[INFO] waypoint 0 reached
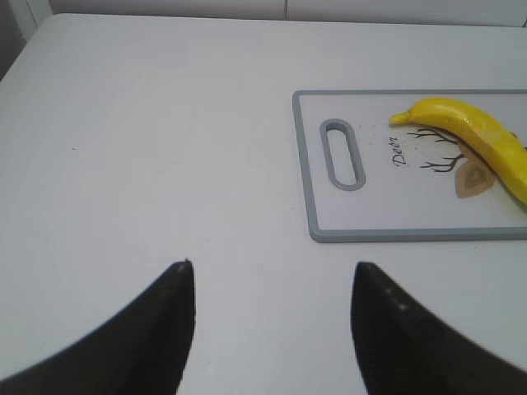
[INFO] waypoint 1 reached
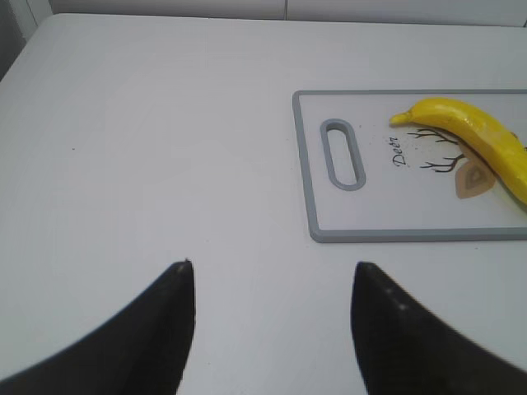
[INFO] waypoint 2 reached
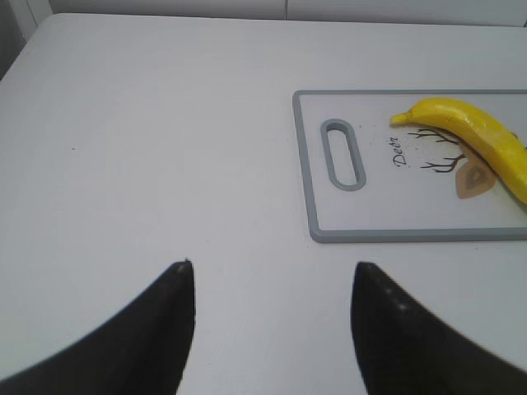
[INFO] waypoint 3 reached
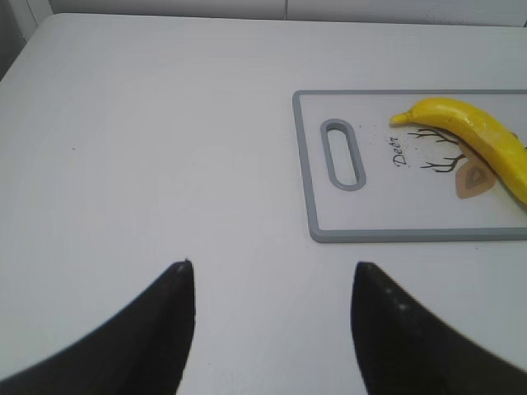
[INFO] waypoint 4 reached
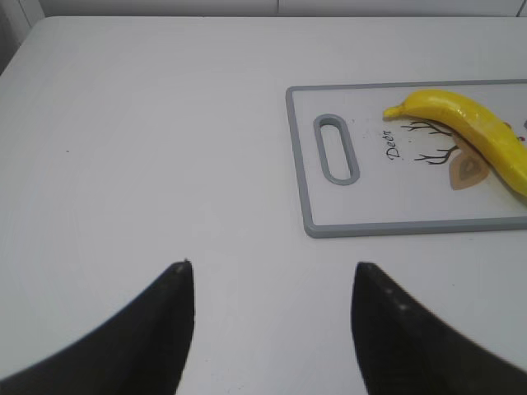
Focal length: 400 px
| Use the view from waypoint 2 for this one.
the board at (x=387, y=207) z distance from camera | 0.417 m. |
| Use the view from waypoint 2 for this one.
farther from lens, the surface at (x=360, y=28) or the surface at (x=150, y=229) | The surface at (x=360, y=28). |
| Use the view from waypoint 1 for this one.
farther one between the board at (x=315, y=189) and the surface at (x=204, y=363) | The board at (x=315, y=189). |
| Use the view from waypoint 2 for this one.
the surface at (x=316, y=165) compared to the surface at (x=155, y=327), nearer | The surface at (x=155, y=327). |
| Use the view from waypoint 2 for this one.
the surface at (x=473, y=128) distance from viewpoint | 0.456 m. |
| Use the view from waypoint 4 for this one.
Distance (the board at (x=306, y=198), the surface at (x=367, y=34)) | 0.340 m. |
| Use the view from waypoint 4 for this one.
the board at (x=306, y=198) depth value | 0.420 m. |
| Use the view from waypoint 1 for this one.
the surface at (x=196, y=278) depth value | 0.368 m. |
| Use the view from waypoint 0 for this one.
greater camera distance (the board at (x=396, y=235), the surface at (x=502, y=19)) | The surface at (x=502, y=19). |
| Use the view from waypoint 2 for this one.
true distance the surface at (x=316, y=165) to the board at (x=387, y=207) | 0.089 m. |
